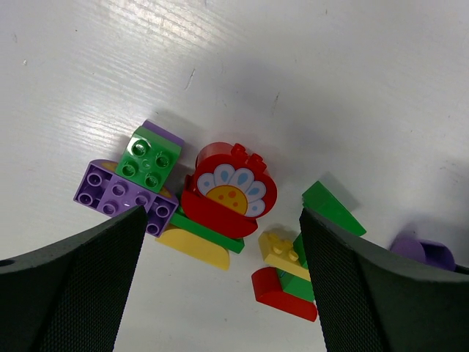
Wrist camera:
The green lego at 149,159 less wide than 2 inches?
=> yep
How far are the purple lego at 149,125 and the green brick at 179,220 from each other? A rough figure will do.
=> Roughly 3 inches.
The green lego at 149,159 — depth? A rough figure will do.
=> Around 7 inches.
